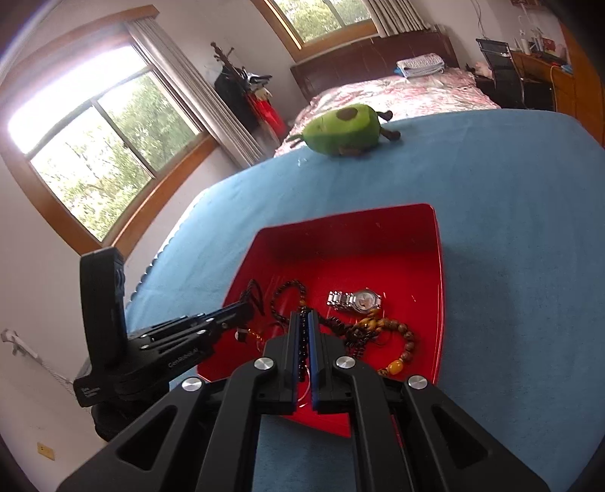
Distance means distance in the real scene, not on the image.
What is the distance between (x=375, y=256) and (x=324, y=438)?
0.762 ft

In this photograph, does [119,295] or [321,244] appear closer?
[119,295]

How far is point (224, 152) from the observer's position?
1964 millimetres

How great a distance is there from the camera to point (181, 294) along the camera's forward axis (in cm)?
49.2

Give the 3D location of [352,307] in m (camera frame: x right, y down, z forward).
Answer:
(0.057, 0.069, 0.254)

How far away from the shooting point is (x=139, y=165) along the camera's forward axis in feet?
4.513

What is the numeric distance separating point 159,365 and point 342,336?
0.188m

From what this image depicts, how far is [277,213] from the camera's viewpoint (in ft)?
1.603

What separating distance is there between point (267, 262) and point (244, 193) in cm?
37.9

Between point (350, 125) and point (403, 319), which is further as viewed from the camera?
point (350, 125)

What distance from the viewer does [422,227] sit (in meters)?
0.246

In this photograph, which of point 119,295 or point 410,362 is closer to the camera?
point 119,295

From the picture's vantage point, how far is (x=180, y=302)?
0.473 metres

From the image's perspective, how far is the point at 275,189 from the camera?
574mm

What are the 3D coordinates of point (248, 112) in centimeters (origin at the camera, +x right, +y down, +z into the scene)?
(-55.4, -139.0, 207.7)

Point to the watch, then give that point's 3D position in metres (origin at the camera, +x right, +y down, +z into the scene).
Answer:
(355, 301), at (0.061, 0.063, 0.256)

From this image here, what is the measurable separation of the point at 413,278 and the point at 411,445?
0.758 feet

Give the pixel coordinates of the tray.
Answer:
(435, 265)

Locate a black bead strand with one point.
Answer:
[301,348]

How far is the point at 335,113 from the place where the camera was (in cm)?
46.6
